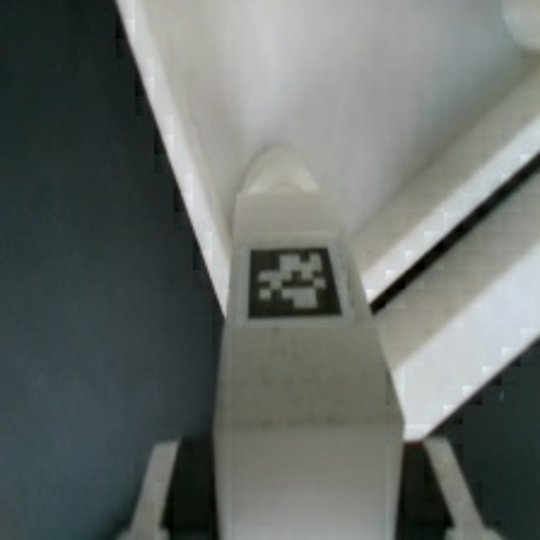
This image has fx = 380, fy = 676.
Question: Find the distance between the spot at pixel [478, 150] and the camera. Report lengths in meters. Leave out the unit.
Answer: 0.149

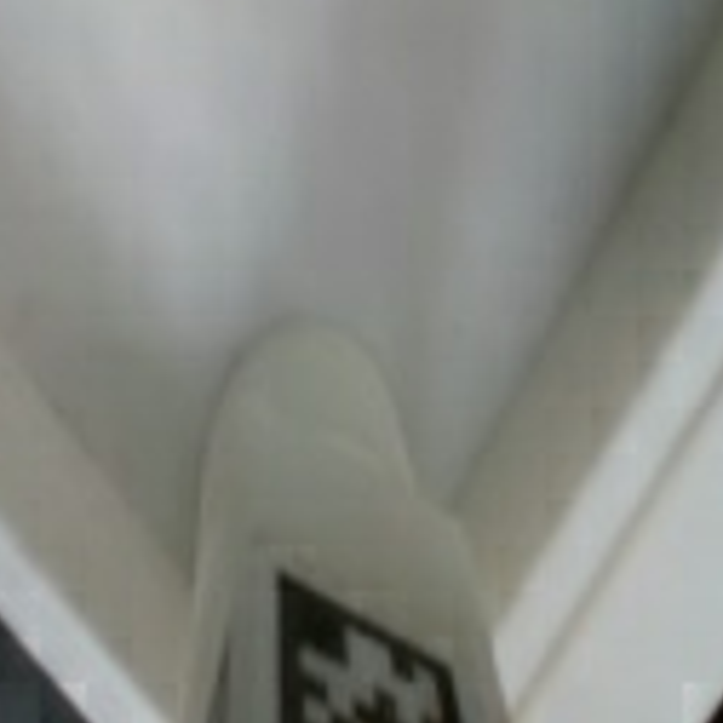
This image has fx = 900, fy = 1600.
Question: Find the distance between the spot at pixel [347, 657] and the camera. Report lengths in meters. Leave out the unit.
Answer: 0.089

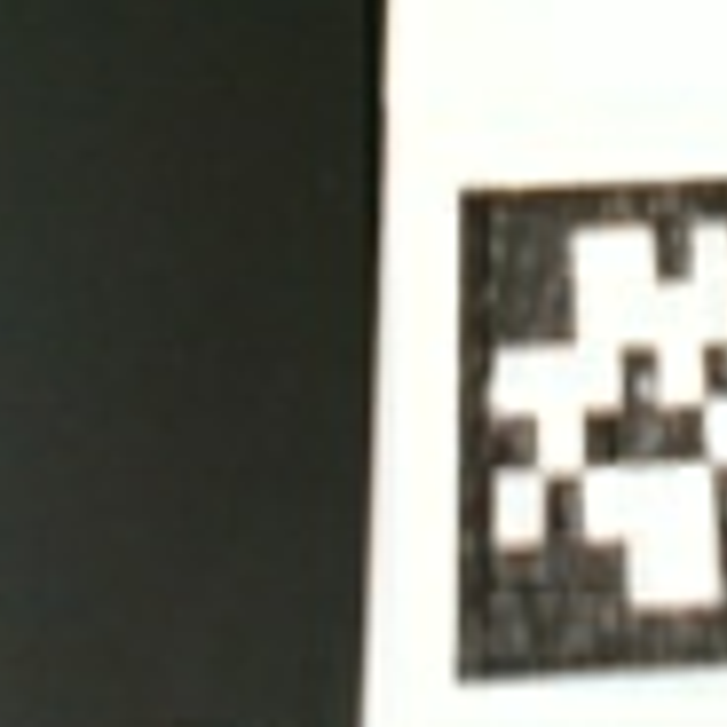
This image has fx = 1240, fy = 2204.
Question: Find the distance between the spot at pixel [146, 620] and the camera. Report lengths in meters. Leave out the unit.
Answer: 0.190

